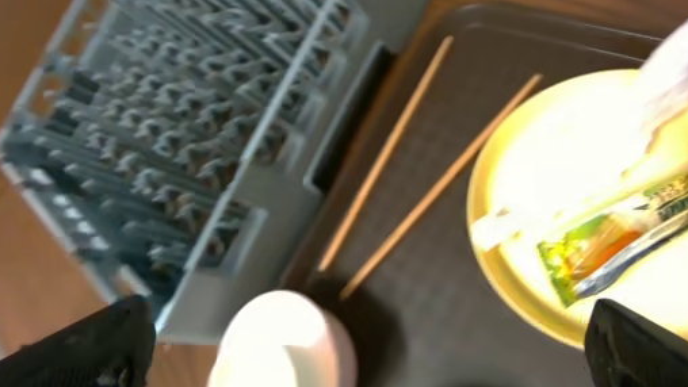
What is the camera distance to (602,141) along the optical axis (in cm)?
27.4

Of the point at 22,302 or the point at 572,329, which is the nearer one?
the point at 572,329

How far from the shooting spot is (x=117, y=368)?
0.086m

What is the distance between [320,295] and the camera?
39.1 cm

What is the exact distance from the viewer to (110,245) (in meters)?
0.487

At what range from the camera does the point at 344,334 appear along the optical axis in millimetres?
348

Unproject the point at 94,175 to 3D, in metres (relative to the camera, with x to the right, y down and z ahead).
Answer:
(-0.342, -0.026, 0.616)

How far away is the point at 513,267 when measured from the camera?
30.6 centimetres

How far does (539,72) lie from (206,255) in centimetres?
30.1

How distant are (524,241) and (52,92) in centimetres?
67.5

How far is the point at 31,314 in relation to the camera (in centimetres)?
64.9

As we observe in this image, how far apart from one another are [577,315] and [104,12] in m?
0.722

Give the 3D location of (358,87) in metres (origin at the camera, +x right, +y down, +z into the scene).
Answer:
(0.013, -0.098, 0.401)

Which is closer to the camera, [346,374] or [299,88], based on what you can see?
[346,374]

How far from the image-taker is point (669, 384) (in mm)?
67

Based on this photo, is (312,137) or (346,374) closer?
(346,374)

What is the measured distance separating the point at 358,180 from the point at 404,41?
14.3cm
